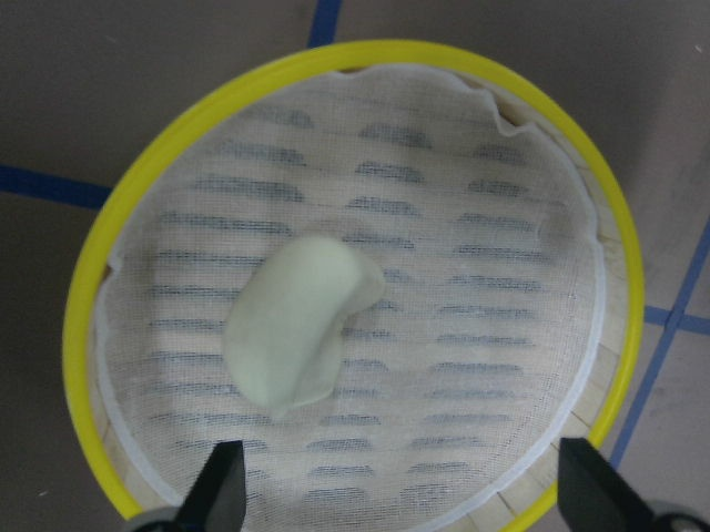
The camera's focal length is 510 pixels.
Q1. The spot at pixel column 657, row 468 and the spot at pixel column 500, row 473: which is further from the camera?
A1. The spot at pixel column 657, row 468.

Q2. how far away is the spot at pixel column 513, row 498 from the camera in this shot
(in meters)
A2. 0.250 meters.

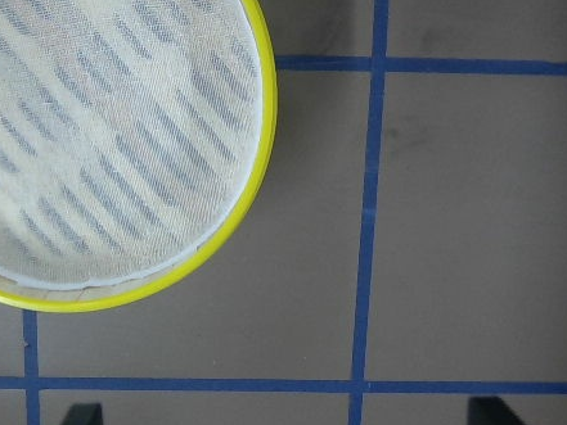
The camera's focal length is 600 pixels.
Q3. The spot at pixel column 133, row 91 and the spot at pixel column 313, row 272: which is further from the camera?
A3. The spot at pixel column 313, row 272.

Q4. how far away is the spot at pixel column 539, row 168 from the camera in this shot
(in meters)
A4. 0.437 meters.

